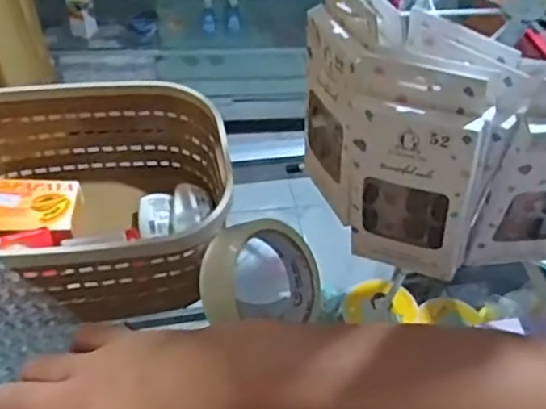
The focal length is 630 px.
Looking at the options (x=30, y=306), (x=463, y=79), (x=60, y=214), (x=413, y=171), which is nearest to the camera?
(x=463, y=79)

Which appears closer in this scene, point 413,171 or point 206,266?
point 413,171

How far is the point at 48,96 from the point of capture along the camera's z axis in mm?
493

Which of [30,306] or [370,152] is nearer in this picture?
[370,152]

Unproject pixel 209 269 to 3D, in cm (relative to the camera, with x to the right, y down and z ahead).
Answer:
(-4.2, 4.4, 42.1)

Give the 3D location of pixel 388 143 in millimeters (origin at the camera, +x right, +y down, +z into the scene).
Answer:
(64, -32, 349)

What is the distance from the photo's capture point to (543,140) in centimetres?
33.1

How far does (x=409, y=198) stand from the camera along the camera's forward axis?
375 millimetres

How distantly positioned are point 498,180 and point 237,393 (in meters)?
0.193

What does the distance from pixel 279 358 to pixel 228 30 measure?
1.739 metres

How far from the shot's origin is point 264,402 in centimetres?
29.6

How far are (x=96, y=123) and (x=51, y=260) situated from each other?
0.155m

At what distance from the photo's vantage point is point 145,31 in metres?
1.893

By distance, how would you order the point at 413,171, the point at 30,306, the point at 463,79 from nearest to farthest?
the point at 463,79 → the point at 413,171 → the point at 30,306

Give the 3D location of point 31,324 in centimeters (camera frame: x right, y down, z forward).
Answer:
(-15.5, 7.9, 40.4)

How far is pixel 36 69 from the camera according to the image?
1519 mm

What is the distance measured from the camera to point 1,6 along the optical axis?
136.4 centimetres

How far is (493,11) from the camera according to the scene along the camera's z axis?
0.381m

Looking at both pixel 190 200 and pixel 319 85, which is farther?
pixel 190 200

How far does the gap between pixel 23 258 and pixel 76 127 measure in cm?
15.6

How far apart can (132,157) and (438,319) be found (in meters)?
0.376

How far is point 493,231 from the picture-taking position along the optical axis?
1.268 feet

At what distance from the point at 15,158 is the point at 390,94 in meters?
0.329
